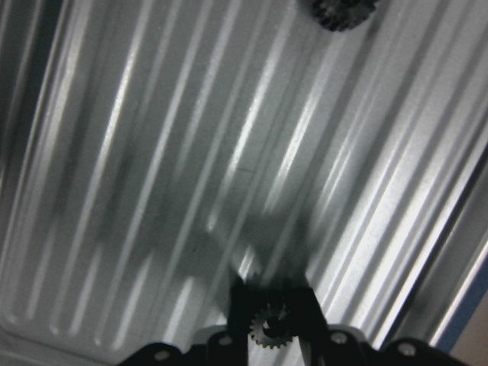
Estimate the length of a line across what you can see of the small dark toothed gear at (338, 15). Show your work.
Physical span ≈ 1.8 cm
Opposite edges: (315, 15), (368, 15)
Apparent span = 368 - 315 = 53 px
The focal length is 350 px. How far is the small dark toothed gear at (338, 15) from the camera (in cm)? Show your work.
Distance = focal length · physical span / apparent span = 350 · 1.8 / 53 = 11.9 cm
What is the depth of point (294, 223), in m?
0.15
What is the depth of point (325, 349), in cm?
10.8
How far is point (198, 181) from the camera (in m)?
0.14
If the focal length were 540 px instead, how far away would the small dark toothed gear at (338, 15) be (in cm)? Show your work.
Distance = focal length · physical span / apparent span = 540 · 1.8 / 53 = 18.3 cm
